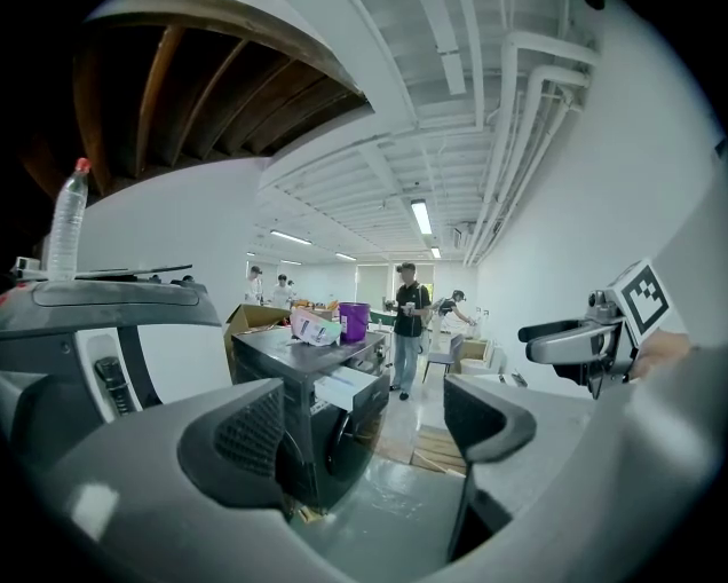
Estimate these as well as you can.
Let me know the depth of the drawer near (347, 386).
1) 0.4 ft
2) 0.8 ft
3) 1.6 ft
4) 0.2 ft
Answer: 3)
Check which of the spot at (452, 213) and the spot at (345, 167) is farther from the camera.
1) the spot at (345, 167)
2) the spot at (452, 213)
Answer: 2)
The spot at (419, 288) is less than 10 ft from camera, true?
1) Yes
2) No
Answer: 1)
What is the Euclidean distance between the drawer near (347, 386) and the spot at (446, 355)?
1) 8.3 ft
2) 5.0 ft
3) 23.4 ft
4) 14.0 ft
Answer: 1)
